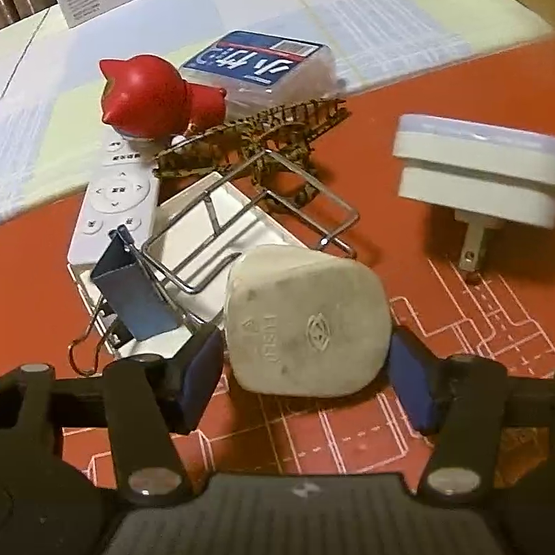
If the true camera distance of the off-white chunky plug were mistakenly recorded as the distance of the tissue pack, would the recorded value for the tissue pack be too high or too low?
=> too low
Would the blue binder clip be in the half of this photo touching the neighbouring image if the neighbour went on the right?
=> no
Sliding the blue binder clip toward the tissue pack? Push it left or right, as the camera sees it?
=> right
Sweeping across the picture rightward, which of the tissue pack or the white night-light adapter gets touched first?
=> the tissue pack
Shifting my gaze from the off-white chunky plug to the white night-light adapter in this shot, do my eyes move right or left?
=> right
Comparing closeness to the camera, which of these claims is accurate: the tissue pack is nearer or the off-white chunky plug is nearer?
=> the off-white chunky plug is nearer
